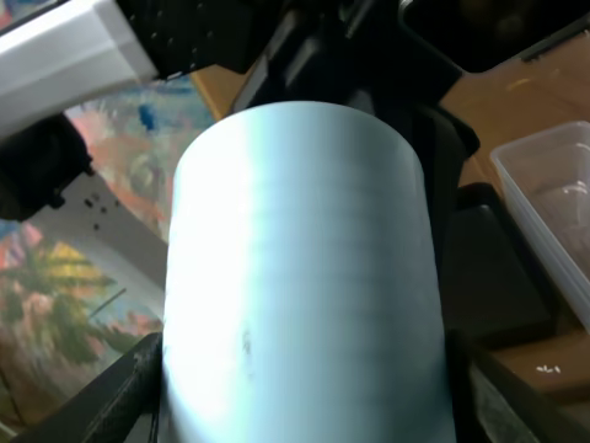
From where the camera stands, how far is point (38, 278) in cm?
135.0

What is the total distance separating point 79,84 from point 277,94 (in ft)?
0.568

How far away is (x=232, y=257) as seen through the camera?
0.076 meters

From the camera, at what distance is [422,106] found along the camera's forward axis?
5.75 inches

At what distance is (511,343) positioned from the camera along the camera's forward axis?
0.442 meters

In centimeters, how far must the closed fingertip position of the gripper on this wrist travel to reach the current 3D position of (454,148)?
9.6

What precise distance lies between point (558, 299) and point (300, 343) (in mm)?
500

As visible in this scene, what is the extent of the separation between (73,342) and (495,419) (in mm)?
1749

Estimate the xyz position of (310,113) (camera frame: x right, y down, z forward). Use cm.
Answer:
(0.3, -2.3, 8.4)

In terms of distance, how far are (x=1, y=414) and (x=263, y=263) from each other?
80.08 inches

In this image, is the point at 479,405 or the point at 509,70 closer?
the point at 479,405

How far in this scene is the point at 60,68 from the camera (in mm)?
250

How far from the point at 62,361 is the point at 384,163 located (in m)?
1.845

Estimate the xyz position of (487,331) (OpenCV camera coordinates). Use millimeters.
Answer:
(225, 128, 455)

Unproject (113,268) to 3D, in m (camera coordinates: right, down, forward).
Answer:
(-0.178, 0.047, 0.399)

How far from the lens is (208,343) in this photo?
71mm

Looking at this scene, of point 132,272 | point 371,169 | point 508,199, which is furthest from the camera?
point 508,199

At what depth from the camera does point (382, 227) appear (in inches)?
3.12

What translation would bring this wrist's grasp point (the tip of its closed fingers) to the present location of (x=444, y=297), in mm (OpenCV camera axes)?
(197, 67, 432)

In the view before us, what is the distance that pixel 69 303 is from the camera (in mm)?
1417

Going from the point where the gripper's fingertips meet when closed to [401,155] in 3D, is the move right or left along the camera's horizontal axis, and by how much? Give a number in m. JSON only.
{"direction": "right", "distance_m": 0.021}

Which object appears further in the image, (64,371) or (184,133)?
(64,371)

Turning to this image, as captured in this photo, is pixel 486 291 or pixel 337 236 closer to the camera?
pixel 337 236

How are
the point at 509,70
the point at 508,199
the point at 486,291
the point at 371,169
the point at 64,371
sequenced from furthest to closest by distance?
1. the point at 64,371
2. the point at 509,70
3. the point at 508,199
4. the point at 486,291
5. the point at 371,169

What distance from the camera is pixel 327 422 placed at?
63mm

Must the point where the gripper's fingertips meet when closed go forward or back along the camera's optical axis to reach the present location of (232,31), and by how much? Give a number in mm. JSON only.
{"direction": "forward", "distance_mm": 103}

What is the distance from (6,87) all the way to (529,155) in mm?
605
